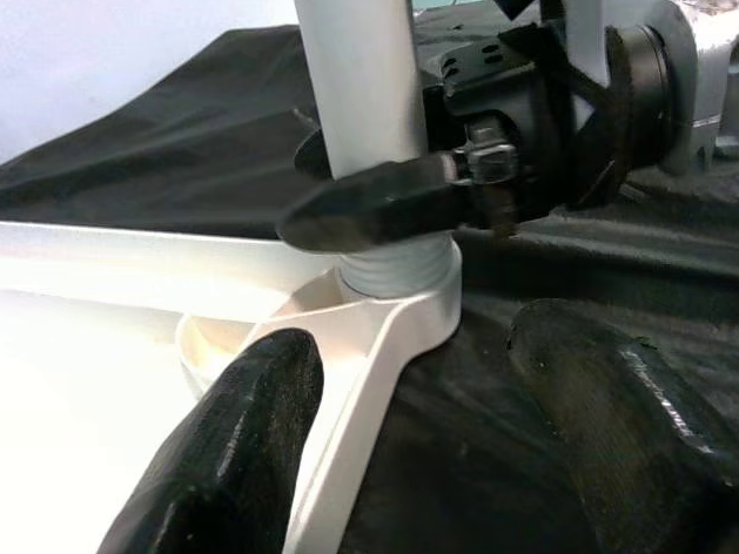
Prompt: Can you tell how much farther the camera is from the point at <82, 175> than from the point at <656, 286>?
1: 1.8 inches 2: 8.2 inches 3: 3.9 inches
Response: 2: 8.2 inches

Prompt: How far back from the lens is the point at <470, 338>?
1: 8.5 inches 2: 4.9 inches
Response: 1: 8.5 inches

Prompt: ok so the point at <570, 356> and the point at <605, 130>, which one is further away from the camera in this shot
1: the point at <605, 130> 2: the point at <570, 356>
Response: 1: the point at <605, 130>

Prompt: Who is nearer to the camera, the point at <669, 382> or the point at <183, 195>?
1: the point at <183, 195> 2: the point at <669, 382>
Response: 2: the point at <669, 382>

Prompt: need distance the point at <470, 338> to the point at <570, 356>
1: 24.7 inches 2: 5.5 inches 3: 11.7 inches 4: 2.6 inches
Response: 2: 5.5 inches

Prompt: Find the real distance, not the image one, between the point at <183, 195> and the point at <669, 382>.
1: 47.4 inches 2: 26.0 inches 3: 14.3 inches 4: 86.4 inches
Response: 3: 14.3 inches

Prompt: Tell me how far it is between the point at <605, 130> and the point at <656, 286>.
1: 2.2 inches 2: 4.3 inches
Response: 2: 4.3 inches

